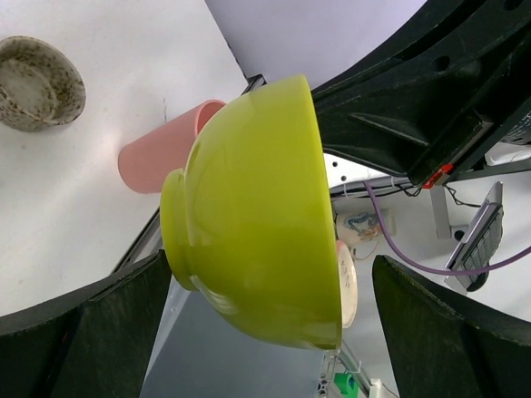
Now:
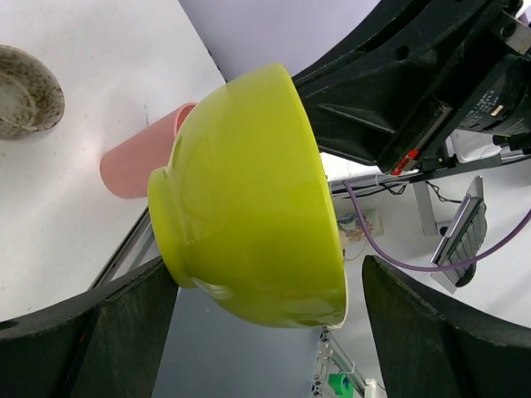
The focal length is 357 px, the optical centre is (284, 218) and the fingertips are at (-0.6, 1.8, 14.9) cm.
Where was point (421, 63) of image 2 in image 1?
[463, 74]
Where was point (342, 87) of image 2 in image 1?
[376, 96]
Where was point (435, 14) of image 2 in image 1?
[484, 23]
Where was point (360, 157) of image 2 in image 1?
[389, 168]
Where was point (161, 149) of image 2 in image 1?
[179, 144]
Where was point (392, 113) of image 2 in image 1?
[427, 125]
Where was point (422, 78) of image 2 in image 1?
[462, 90]
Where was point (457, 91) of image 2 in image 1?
[501, 104]
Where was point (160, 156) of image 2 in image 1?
[179, 153]
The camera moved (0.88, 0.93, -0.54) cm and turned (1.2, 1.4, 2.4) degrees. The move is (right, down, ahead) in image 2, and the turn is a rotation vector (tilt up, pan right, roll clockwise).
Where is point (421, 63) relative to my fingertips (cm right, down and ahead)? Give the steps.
In image 1: (463, 74)
Lens distortion: small
Without the rotation = (463, 74) rotated by (-1.2, -1.4, -2.4) degrees = (445, 77)
Parallax in x = 445 − 421 = 24 px
Pixels from centre = 445 − 284 = 161 px
Depth = (focal length × move right − pixels from centre × move ahead) ÷ parallax = (357 × 0.88 − 161 × (-0.54)) ÷ 24 = (314.16 − (-86.94)) ÷ 24 = 401.1 ÷ 24 = 16.7 cm
Right of the camera ≈ 6.5 cm
Down from the camera ≈ -7.4 cm
From the fingertips = (right, down, depth) − fingertips = (6.5, -7.4, 16.7) − (-0.6, 1.8, 14.9) = (7.1, -9.2, 1.8) cm
Between the fingers? no
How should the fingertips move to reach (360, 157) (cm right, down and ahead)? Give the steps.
In image 1: (389, 168)
Lens distortion: small
Without the rotation = (389, 168) rotated by (-1.2, -1.4, -2.4) degrees = (377, 172)
Parallax in x = 377 − 360 = 17 px
Pixels from centre = 377 − 284 = 93 px
Depth = (focal length × move right − pixels from centre × move ahead) ÷ parallax = (357 × 0.88 − 93 × (-0.54)) ÷ 17 = (314.16 − (-50.22)) ÷ 17 = 364.38 ÷ 17 = 21.4 cm
Right of the camera = (x − centre x) × depth ÷ focal length = (360 − 284) × 21.4 ÷ 357 = 4.6 cm
Down from the camera = (y − centre y) × depth ÷ focal length = (157 − 218) × 21.4 ÷ 357 = -3.7 cm
From the fingertips = (right, down, depth) − fingertips = (4.6, -3.7, 21.4) − (-0.6, 1.8, 14.9) = (5.2, -5.5, 6.5) cm
Between the fingers? no
